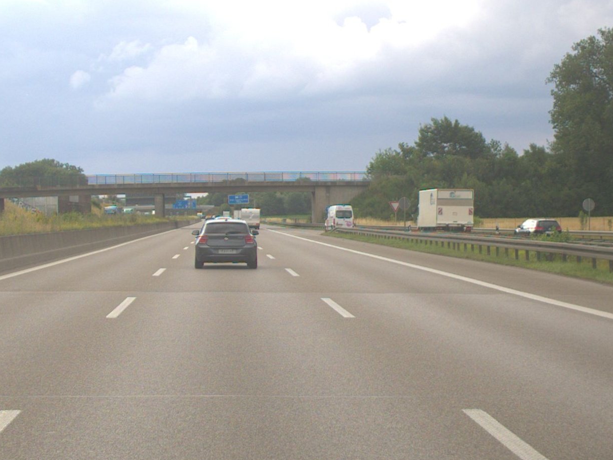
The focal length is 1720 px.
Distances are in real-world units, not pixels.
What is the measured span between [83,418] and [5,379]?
2983mm

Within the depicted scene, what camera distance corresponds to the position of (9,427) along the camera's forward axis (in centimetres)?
1205

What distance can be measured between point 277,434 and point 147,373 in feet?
14.5

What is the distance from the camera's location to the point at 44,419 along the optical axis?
1244 centimetres

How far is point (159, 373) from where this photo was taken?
16119mm

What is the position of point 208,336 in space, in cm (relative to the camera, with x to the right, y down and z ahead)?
(-120, 129, 2104)

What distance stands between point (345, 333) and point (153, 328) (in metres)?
2.59

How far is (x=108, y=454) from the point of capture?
35.3 feet

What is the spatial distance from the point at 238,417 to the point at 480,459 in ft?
8.39

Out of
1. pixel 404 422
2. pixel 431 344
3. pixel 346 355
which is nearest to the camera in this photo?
pixel 404 422

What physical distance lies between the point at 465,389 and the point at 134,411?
325 centimetres

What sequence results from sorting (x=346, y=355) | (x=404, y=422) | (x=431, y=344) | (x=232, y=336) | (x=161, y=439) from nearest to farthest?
(x=161, y=439)
(x=404, y=422)
(x=346, y=355)
(x=431, y=344)
(x=232, y=336)

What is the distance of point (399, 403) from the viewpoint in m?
13.7

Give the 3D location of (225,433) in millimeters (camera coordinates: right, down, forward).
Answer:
(-556, 1389, 11782)

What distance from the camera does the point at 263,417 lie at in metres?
12.8

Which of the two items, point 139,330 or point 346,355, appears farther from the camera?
point 139,330

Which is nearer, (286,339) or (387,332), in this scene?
(286,339)

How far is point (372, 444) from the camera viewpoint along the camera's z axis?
444 inches

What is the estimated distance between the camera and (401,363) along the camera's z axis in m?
17.3

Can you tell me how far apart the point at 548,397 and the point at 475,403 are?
0.82 meters

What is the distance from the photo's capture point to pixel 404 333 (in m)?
21.6

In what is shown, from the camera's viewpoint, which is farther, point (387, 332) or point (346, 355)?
point (387, 332)

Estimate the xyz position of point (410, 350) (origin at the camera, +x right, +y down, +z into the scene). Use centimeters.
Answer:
(114, 131, 1893)
